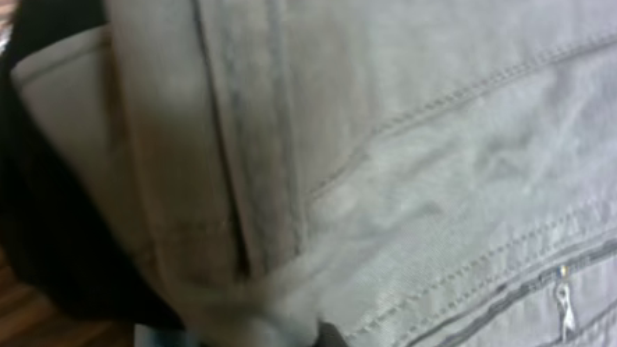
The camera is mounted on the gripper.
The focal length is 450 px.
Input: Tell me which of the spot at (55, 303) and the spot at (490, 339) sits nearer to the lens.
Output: The spot at (55, 303).
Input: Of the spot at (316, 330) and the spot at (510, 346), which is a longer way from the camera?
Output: The spot at (510, 346).
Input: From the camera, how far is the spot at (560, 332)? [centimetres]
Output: About 13.7 cm.
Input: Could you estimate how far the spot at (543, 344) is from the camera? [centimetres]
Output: About 13.4 cm.
